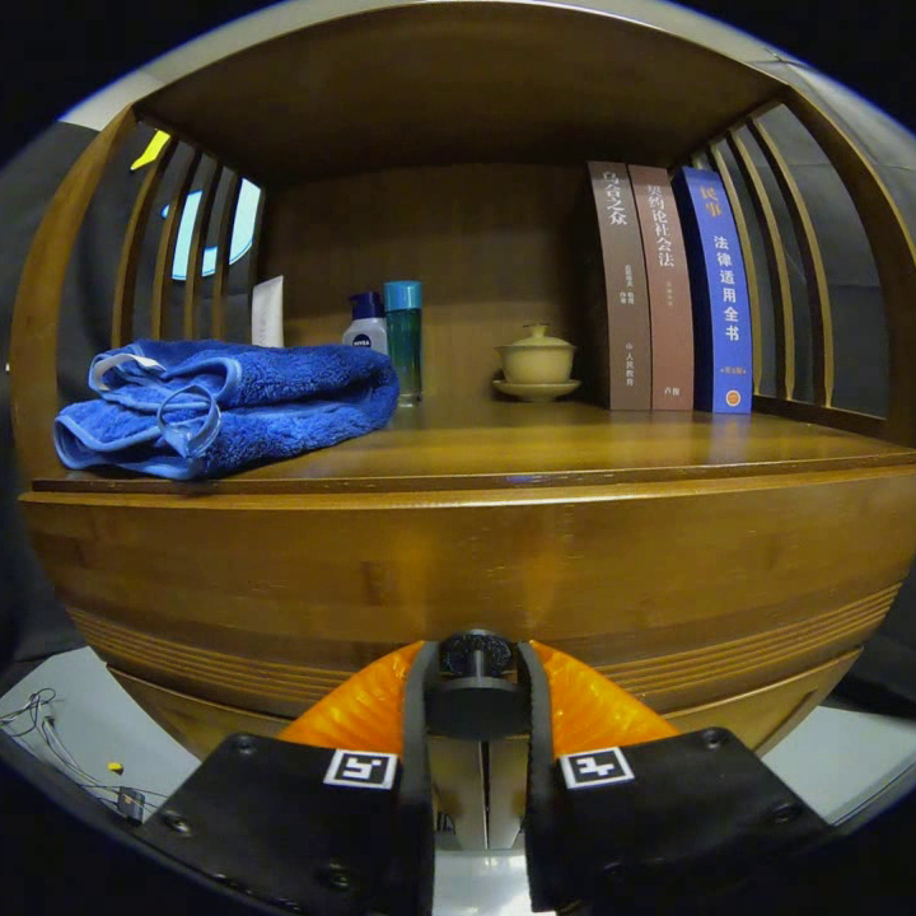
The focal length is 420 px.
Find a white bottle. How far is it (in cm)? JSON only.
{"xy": [367, 332], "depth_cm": 40.0}
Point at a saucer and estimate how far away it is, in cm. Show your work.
Pixel: (537, 392)
Edge pixels: (498, 390), (574, 390)
Size in the image = 574 − 498 = 76 px
Physical size ≈ 7.3 cm
Depth = focal length × physical size ÷ size in the image = 420 × 7.3 ÷ 76 = 40.3 cm
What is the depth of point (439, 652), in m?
0.129
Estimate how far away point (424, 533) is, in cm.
12.9
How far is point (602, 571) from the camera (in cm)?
13.3
